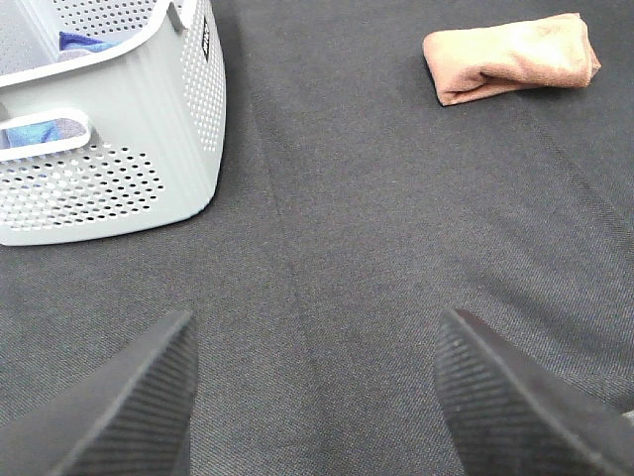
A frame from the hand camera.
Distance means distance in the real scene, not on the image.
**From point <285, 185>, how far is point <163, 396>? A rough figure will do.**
approximately 41 centimetres

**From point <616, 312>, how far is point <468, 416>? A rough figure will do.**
approximately 34 centimetres

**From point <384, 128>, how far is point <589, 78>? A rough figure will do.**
approximately 21 centimetres

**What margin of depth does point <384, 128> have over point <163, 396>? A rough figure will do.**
approximately 44 centimetres

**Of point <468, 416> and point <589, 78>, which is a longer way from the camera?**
point <589, 78>

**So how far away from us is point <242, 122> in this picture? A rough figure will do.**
approximately 57 centimetres

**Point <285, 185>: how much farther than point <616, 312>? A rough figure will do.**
approximately 13 centimetres

